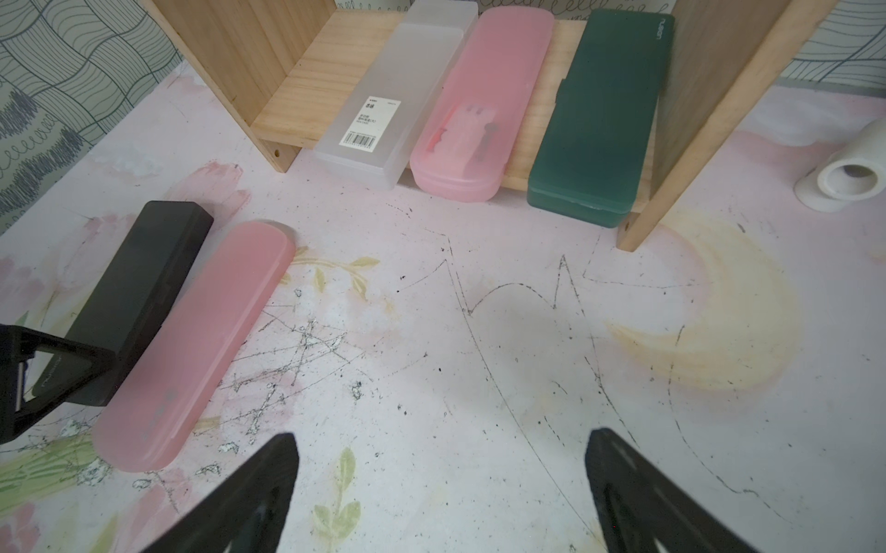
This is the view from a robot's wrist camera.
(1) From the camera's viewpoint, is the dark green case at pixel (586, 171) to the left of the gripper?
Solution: No
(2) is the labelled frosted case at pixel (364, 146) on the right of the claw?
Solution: No
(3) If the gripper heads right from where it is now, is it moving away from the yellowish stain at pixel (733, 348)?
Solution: No
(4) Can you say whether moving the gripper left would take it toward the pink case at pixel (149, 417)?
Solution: Yes
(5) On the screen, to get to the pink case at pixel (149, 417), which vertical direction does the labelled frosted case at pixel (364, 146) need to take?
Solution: down
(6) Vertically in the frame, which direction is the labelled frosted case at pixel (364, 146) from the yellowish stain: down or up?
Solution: up
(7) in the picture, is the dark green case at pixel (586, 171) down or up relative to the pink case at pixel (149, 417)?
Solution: up
